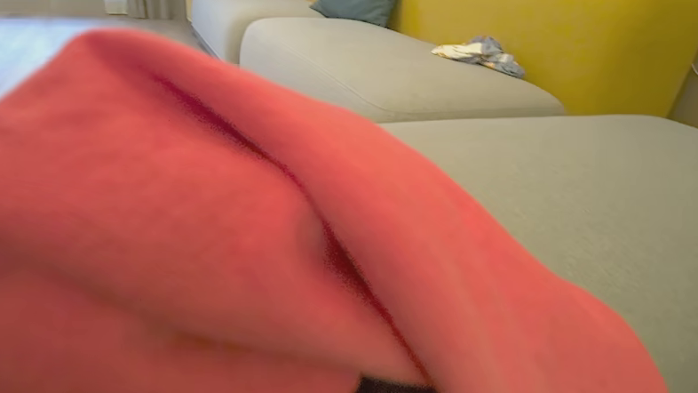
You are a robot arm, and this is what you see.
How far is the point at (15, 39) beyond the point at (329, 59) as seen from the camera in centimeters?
127.9 centimetres
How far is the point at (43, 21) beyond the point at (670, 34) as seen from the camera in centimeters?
181.9 centimetres
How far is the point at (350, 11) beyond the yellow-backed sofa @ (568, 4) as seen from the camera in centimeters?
63.0 centimetres
